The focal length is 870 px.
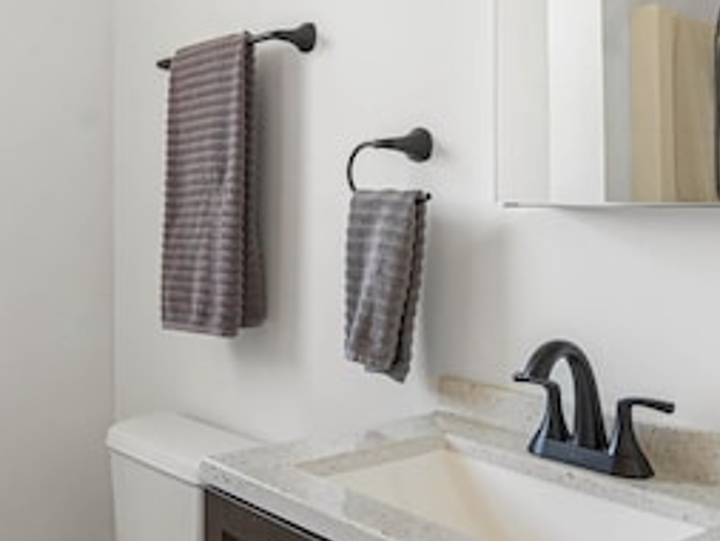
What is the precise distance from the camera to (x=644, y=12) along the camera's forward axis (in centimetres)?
126

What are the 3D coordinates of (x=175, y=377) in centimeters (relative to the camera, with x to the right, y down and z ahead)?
(-47, 27, 213)

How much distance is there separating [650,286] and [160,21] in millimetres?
1434

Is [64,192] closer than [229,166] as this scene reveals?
No

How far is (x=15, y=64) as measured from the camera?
2.15 m

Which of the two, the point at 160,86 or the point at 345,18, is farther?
the point at 160,86

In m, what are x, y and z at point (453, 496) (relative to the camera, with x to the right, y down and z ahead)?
(0.14, 0.35, 1.37)

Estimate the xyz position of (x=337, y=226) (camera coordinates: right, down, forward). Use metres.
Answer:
(-0.05, -0.09, 1.71)

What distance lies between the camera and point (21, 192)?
7.11 ft

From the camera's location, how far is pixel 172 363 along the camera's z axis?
215 cm

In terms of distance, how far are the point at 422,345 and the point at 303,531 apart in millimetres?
552

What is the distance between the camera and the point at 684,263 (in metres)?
1.24

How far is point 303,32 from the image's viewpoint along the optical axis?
1720mm

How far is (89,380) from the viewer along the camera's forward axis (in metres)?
2.30

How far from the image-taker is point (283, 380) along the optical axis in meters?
1.84

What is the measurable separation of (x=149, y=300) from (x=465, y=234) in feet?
3.40

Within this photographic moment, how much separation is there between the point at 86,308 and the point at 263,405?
2.30 feet

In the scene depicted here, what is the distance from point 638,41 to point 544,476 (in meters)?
0.62

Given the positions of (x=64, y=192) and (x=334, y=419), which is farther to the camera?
(x=64, y=192)

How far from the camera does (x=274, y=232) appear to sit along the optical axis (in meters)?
1.85

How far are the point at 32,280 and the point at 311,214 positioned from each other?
2.88ft
